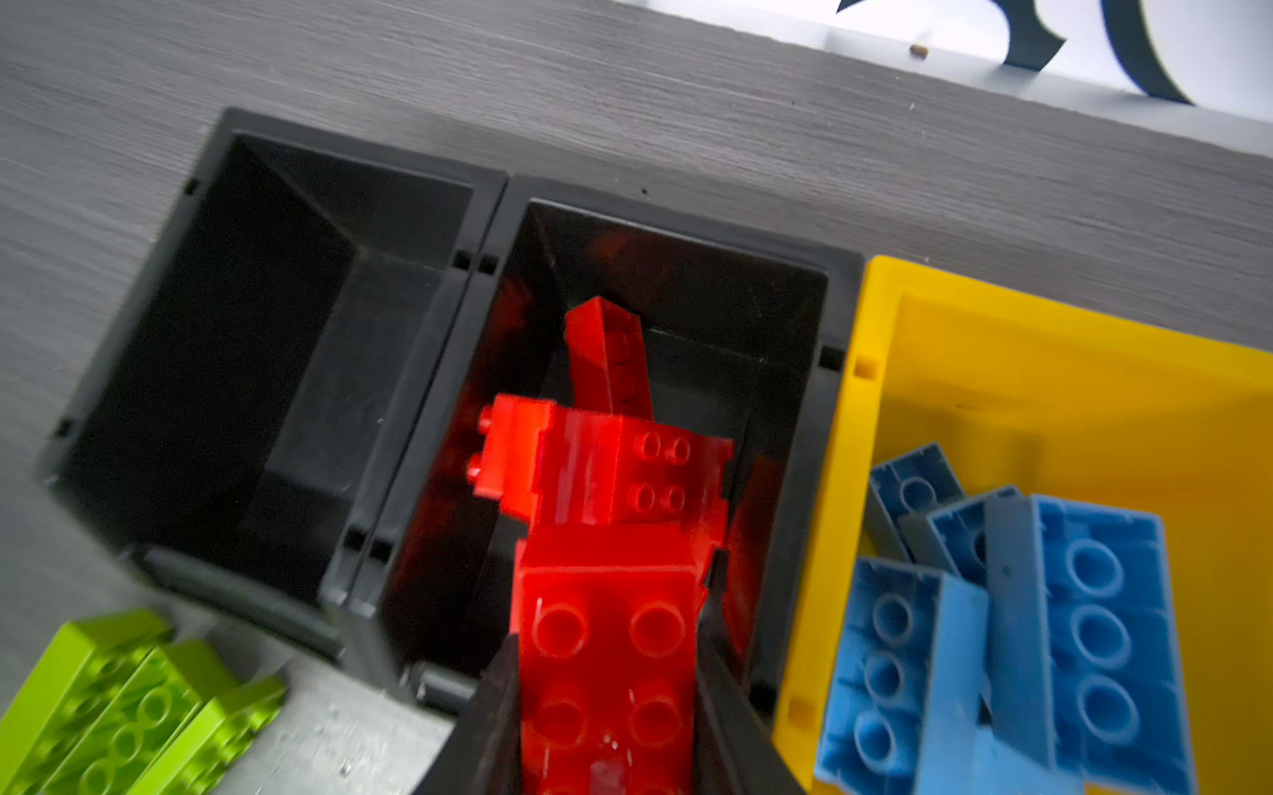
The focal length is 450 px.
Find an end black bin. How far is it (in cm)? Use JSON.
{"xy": [232, 434], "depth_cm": 19.9}
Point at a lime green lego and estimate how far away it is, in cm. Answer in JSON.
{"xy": [183, 677], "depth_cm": 18.3}
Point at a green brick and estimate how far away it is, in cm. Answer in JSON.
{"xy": [192, 766], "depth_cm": 17.0}
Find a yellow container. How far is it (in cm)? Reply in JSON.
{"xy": [1076, 404], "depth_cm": 15.7}
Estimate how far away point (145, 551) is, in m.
0.174
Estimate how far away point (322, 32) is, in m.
0.297
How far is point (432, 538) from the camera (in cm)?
14.5
